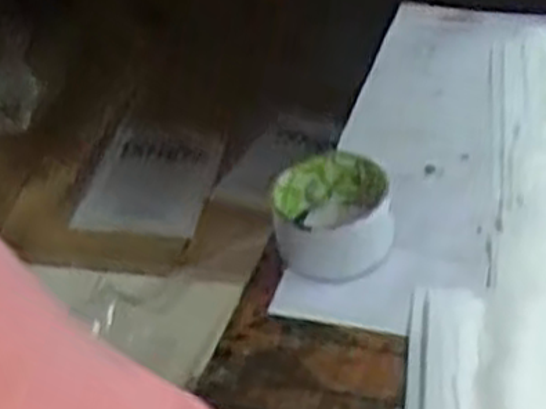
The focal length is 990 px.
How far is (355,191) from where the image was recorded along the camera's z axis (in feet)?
2.30

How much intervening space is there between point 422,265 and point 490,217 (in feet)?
0.21

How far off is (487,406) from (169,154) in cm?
144.1

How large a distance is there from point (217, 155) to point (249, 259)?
0.696 feet

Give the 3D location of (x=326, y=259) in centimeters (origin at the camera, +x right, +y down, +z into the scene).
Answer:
(3.6, 3.6, 64.7)

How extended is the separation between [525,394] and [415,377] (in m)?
0.07

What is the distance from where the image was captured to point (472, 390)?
58.7 centimetres

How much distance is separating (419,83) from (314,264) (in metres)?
0.29

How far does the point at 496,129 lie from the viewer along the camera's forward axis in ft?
2.61

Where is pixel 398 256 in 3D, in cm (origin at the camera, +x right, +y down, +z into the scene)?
(8.5, 3.5, 66.5)

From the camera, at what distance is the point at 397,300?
0.64 m

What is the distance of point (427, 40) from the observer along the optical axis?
0.90 metres

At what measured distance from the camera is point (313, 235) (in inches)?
25.05

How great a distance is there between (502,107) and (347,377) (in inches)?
11.82

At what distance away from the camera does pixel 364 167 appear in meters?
0.68

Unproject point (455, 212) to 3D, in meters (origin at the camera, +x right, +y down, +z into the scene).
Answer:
(0.133, 0.006, 0.710)

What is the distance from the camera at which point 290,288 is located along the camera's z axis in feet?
2.17

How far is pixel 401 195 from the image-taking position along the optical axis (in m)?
0.75
